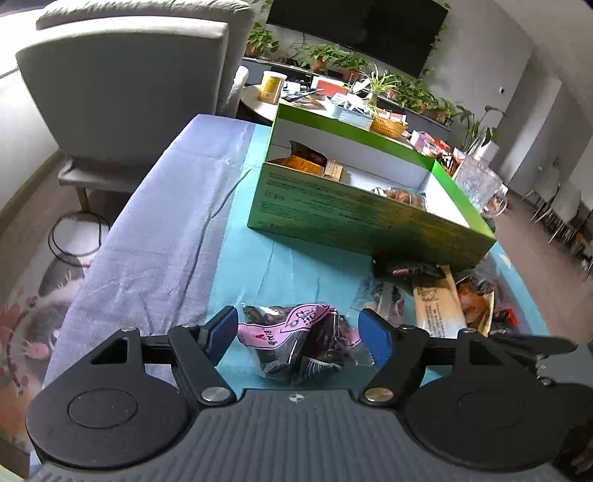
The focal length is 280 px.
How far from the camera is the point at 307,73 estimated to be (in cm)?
202.5

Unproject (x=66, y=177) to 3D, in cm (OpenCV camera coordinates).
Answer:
(-76.0, -23.6, 66.6)

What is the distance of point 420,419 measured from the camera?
0.152 feet

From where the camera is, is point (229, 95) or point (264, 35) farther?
point (264, 35)

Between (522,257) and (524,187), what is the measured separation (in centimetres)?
256.7

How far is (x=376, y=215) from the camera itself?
24.2cm

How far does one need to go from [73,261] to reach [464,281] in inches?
38.11

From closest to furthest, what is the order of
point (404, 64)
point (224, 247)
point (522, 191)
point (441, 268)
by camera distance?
1. point (224, 247)
2. point (441, 268)
3. point (404, 64)
4. point (522, 191)

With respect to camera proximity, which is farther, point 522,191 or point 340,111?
point 522,191

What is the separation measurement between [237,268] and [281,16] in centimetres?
256.5

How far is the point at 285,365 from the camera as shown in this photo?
0.423 ft

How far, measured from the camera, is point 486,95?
235.5 centimetres

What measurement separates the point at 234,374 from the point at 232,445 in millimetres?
121

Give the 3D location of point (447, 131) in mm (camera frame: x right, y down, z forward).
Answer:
(1645, -1280, 2507)

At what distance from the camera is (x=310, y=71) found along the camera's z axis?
204.7cm

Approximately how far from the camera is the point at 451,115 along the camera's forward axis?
2.43 metres

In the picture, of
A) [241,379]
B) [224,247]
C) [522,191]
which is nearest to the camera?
[241,379]

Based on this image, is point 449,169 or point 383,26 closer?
point 449,169

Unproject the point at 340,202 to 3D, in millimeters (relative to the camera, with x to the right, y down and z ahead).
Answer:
(38, -40, 233)

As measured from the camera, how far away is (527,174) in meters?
3.16

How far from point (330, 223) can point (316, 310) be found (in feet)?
0.37

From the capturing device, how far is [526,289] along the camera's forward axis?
348 mm

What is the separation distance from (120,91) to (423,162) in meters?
0.65
